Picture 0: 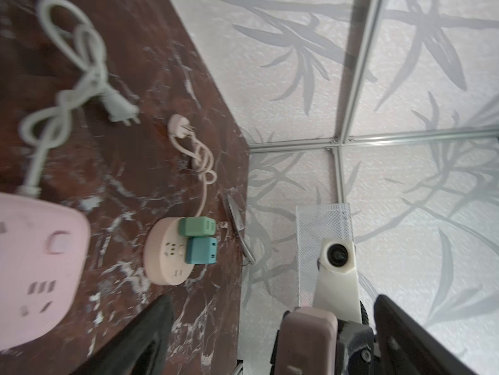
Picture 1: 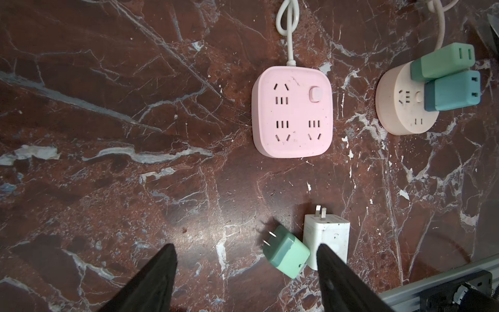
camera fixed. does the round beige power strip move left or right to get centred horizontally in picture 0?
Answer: Right
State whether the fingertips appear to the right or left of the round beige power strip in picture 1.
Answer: Left
